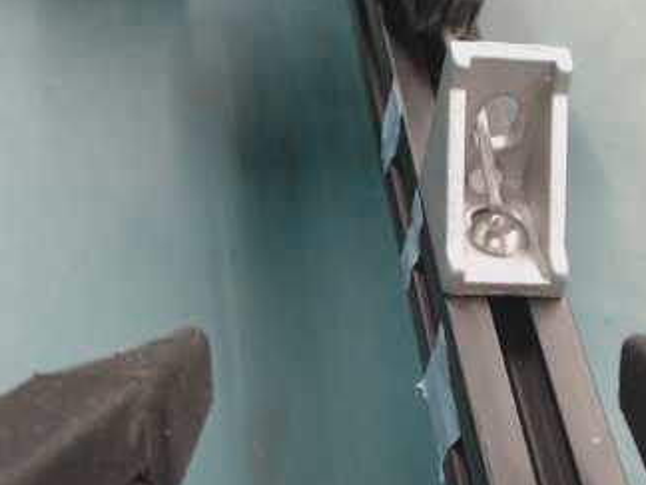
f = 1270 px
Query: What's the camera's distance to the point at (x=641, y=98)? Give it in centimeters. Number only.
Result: 30.6
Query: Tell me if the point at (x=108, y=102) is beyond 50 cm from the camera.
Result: no
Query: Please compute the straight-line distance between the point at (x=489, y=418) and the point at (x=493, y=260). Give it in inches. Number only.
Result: 1.2
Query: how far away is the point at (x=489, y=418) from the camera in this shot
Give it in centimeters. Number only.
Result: 17.4
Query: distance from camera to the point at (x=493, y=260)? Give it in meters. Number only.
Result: 0.195
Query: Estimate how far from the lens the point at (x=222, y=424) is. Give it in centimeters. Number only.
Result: 21.7
